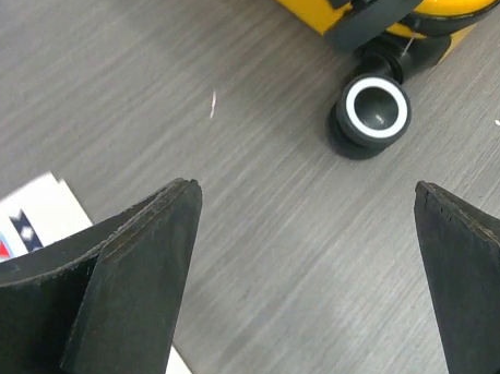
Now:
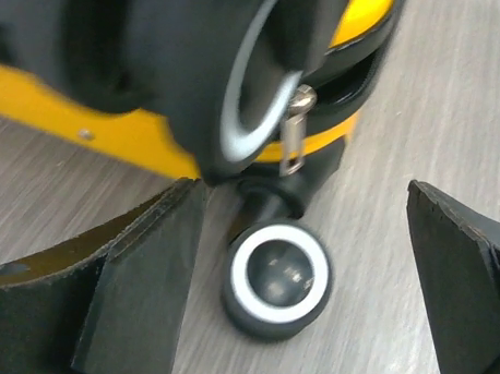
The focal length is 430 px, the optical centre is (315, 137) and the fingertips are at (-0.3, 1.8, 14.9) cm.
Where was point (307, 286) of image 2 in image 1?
[391, 122]
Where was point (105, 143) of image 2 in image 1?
out of view
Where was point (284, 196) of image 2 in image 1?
[392, 66]
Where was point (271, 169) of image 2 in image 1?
[392, 43]
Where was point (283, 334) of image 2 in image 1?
[367, 143]
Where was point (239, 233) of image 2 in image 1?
[356, 76]
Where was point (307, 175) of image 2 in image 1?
[414, 58]
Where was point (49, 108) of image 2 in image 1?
out of view
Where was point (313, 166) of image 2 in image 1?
[421, 51]
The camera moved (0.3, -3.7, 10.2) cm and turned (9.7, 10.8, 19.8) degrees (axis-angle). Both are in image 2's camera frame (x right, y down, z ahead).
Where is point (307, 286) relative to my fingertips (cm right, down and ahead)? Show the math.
Same point in image 1: (391, 122)
Lens distortion: small
Corrected for the turn = (391, 122) rotated by (-9.7, -10.8, -19.8) degrees = (314, 183)
Parallax in y = 183 - 286 = -103 px
Pixels from centre = 183 - 137 = 46 px
Depth = (focal length * move down - pixels from centre * move ahead) / parallax = (430 * (-3.7) - 46 * 10.2) / (-103) = (-1591 - 469.2) / (-103) = -2060.2 / (-103) = 20.0 cm
Right of the camera = (x - centre x) * depth / focal length = (307 - 315) * 20.0 / 430 = -0.4 cm
Down from the camera = (y - centre y) * depth / focal length = (286 - 137) * 20.0 / 430 = 6.9 cm
Offset = (right, down, depth) - fingertips = (-0.4, 6.9, 20.0) - (-0.3, 1.8, 14.9) = (-0.1, 5.1, 5.1) cm
Between the fingers? no
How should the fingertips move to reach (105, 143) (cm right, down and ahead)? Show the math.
Same point in image 1: out of view, so can't triangulate
Depth: about 26.4 cm
Right of the camera = (x - centre x) * depth / focal length = (105 - 315) * 26.4 / 430 = -12.9 cm
Down from the camera = (y - centre y) * depth / focal length = (143 - 137) * 26.4 / 430 = 0.4 cm
Offset = (right, down, depth) - fingertips = (-12.9, 0.4, 26.4) - (-0.3, 1.8, 14.9) = (-12.6, -1.4, 11.5) cm
Between the fingers? no
